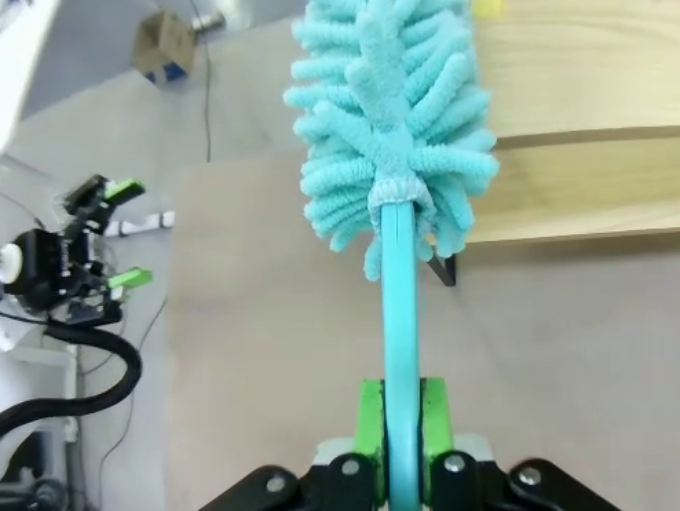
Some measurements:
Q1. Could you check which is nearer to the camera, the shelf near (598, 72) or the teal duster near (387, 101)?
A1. the teal duster

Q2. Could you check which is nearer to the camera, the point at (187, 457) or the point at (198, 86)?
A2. the point at (187, 457)

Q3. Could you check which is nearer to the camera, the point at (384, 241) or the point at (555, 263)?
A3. the point at (384, 241)

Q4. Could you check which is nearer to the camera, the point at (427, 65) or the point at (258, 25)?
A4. the point at (427, 65)

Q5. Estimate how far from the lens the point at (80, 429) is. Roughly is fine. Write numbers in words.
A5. sixty-nine inches

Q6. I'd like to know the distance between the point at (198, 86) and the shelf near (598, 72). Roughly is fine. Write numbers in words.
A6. eighty inches

